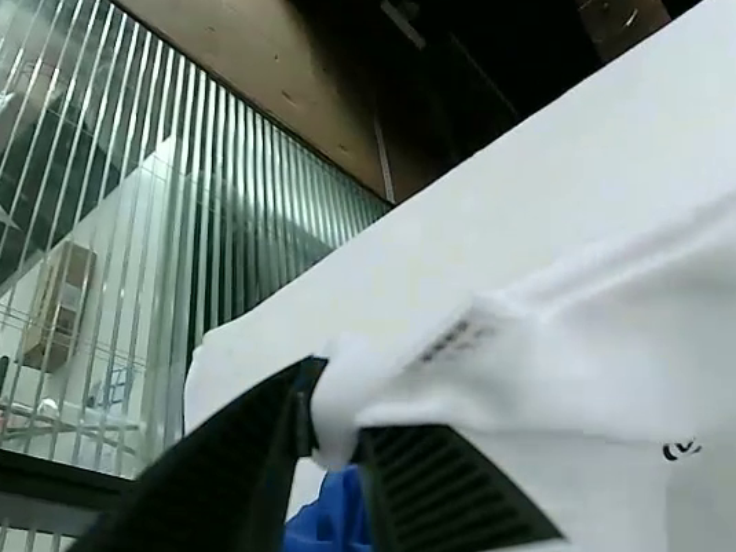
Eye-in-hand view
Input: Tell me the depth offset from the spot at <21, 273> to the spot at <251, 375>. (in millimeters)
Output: -313 mm
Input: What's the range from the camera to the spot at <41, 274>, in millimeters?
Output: 990 mm
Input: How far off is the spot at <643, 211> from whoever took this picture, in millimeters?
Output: 442 mm
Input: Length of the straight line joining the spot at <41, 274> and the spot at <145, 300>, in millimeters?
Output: 177 mm
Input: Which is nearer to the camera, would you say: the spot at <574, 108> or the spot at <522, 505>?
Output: the spot at <522, 505>
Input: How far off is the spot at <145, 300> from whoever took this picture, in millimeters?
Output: 1112 mm
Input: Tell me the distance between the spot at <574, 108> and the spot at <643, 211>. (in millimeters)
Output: 132 mm
